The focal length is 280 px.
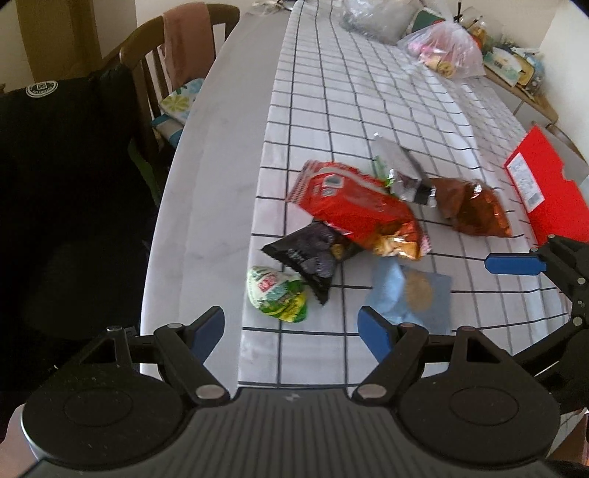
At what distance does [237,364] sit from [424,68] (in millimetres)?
697

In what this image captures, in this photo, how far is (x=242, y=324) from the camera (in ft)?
0.610

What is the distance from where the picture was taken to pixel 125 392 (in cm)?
5.2

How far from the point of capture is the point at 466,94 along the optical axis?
1.667 ft

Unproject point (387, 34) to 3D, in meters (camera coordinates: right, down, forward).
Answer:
(0.257, -0.570, 0.546)

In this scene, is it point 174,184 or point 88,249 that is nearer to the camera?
point 174,184

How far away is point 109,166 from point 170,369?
22.99 inches

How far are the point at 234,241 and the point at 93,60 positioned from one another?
2834 millimetres

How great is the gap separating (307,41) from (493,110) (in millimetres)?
503

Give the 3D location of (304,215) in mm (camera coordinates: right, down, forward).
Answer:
(10, -26, 237)

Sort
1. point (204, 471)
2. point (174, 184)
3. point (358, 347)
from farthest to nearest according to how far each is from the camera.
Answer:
point (174, 184), point (358, 347), point (204, 471)

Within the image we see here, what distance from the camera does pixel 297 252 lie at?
18.8 centimetres

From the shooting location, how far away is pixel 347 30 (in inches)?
22.82

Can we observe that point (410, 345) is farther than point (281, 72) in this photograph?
No

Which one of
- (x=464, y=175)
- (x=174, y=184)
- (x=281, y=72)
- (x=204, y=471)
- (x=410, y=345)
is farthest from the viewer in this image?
(x=281, y=72)

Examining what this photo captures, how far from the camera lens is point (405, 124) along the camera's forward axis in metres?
0.351

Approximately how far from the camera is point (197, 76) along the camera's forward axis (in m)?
0.647

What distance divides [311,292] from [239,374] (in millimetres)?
81

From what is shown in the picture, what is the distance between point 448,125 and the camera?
37.8 centimetres

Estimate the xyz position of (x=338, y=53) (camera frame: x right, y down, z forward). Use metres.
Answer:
(0.093, -0.389, 0.454)

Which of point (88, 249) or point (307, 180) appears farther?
point (88, 249)

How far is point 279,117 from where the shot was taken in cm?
30.5

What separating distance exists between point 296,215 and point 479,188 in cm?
18.8
